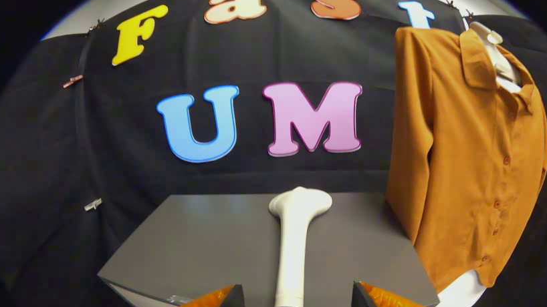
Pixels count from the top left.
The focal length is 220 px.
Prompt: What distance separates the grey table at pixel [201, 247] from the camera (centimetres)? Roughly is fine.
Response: Close to 32 centimetres.

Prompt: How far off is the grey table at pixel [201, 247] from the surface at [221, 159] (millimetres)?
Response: Estimated: 515 millimetres.

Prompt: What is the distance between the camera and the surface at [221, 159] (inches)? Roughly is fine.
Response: Estimated at 32 inches.

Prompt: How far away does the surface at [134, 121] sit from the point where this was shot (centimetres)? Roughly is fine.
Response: It's 73 centimetres away.

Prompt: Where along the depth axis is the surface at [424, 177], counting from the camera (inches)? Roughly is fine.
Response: Roughly 10 inches from the viewpoint.

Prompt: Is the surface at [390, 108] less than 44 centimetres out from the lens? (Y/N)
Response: N.

